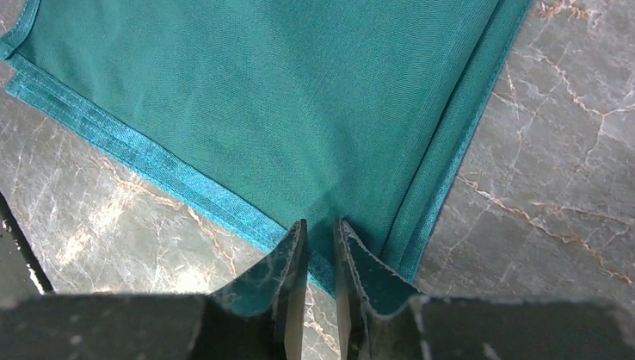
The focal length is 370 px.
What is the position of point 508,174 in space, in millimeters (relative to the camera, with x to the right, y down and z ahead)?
(68, -2, 132)

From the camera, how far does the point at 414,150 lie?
0.465 feet

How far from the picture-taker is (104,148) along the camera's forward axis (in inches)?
7.81

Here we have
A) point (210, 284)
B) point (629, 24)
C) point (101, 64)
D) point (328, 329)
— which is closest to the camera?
point (629, 24)

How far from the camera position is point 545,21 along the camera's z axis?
0.417 feet

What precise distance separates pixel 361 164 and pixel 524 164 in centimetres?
5.9

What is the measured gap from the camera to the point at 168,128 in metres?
0.18

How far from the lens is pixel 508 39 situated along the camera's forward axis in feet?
0.43

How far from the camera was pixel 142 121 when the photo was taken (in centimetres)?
19.1

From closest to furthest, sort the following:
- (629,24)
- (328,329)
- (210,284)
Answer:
(629,24)
(328,329)
(210,284)

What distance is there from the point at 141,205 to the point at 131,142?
0.03 meters

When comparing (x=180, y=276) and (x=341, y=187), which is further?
(x=180, y=276)

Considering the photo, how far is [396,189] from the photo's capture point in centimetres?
14.4

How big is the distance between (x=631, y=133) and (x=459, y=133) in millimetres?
53

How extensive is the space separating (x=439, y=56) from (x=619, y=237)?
0.284 ft

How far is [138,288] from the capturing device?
0.641ft

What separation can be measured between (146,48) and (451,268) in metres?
0.18

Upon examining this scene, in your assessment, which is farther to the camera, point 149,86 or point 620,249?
point 149,86

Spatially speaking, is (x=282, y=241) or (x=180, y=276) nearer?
(x=282, y=241)

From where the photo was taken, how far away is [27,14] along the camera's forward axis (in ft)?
0.71

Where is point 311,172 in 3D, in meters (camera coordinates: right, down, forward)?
(-0.002, -0.003, 0.157)

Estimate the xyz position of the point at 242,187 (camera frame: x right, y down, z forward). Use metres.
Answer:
(-0.034, 0.003, 0.171)

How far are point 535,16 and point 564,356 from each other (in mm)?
134
